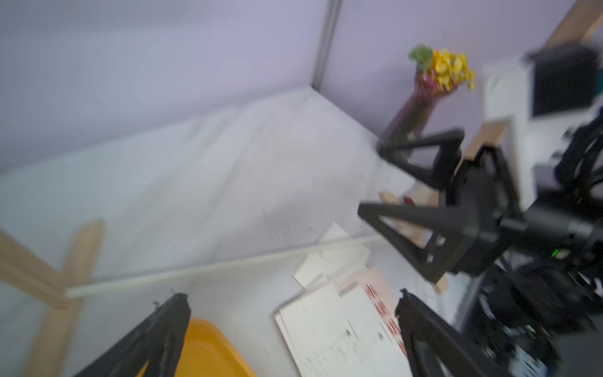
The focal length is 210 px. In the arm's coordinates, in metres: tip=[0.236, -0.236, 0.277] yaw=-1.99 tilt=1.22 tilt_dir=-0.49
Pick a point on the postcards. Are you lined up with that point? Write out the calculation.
Postcards: pixel (336, 329)
Going straight down, the gripper lands at: (261, 363)
Gap right in the image ≈ 0.111 m
Gap up in the image ≈ 0.040 m
Image right, in the arm's axes = (cos(yaw), sin(yaw)) = (cos(-1.99), sin(-1.99)) = (-0.407, -0.913)
Image up, in the arm's axes = (-sin(yaw), cos(yaw)) = (0.913, -0.407)
Move = gap right × image right + gap up × image up = 0.111 × (-0.407, -0.913) + 0.040 × (0.913, -0.407) = (-0.009, -0.118) m
Target = tip + move = (0.236, -0.236) + (-0.009, -0.118) = (0.227, -0.354) m
Distance to move = √((-0.009)² + (-0.118)²) = 0.118 m
Lined up (within 0.02 m)? 0.118 ≥ 0.02, so no
